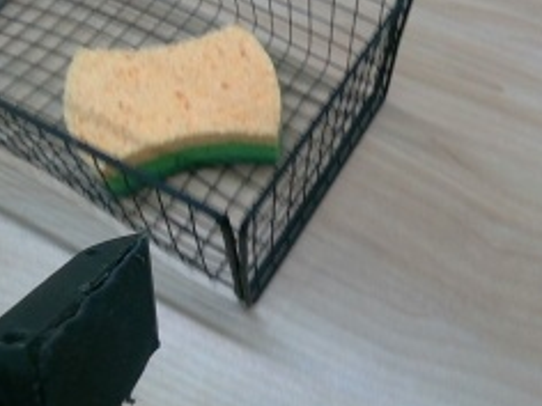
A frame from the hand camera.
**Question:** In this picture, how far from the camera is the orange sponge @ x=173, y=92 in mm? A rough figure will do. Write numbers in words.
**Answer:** two hundred forty-five millimetres

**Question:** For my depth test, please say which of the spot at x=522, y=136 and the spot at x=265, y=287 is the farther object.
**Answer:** the spot at x=522, y=136

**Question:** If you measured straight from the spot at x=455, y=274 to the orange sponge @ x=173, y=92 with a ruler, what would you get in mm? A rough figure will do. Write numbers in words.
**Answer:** one hundred fifty-eight millimetres

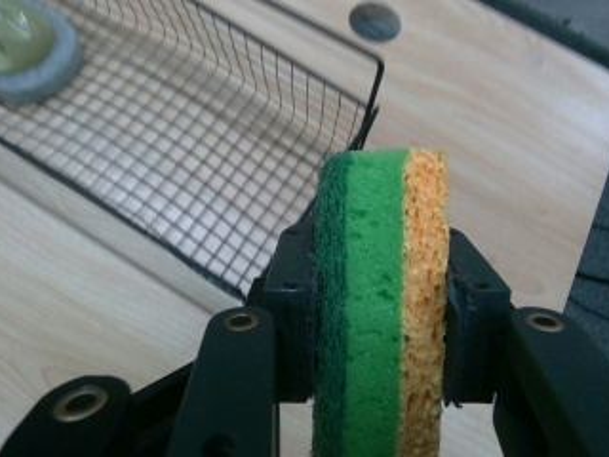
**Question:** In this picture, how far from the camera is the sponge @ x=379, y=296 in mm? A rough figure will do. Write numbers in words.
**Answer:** seventy-eight millimetres

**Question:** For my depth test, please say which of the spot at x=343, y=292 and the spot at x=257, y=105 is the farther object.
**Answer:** the spot at x=257, y=105

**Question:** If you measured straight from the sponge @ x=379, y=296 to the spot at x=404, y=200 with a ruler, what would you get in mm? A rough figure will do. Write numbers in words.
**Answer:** nineteen millimetres

